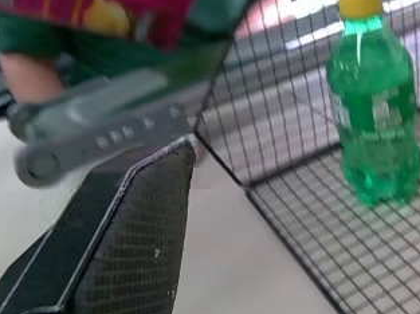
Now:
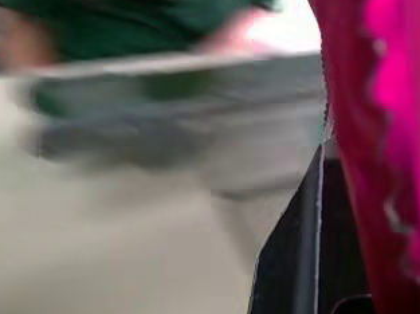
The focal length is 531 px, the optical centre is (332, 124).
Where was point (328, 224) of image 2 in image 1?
on the gripper
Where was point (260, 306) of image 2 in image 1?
on the gripper
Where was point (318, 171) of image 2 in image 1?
on the gripper
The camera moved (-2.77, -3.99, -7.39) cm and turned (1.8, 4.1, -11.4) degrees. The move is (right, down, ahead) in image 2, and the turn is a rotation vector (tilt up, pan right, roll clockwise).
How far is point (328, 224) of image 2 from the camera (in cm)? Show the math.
Same point in image 1: it moves with the camera, so can't triangulate
Estimated depth ≈ 7.0 cm
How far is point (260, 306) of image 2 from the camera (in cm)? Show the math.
Same point in image 1: it moves with the camera, so can't triangulate
Estimated depth ≈ 6.3 cm
